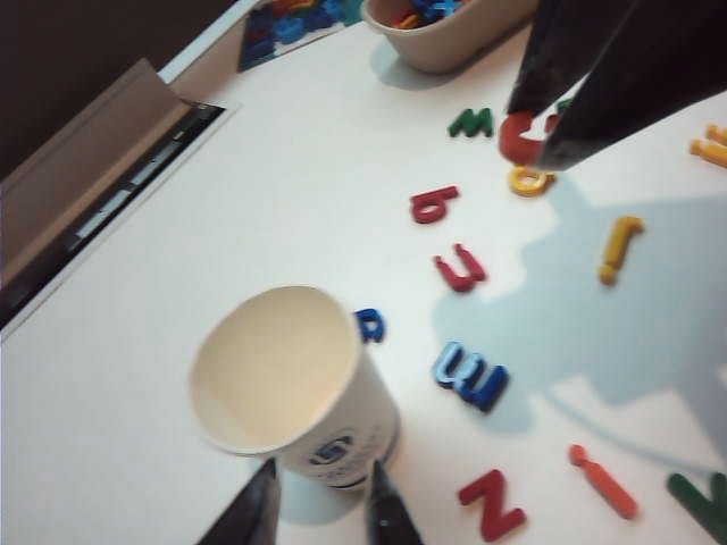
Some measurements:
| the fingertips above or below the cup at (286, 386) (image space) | below |
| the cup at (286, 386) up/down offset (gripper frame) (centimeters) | down: 9 |
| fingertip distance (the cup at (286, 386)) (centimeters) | 16 |
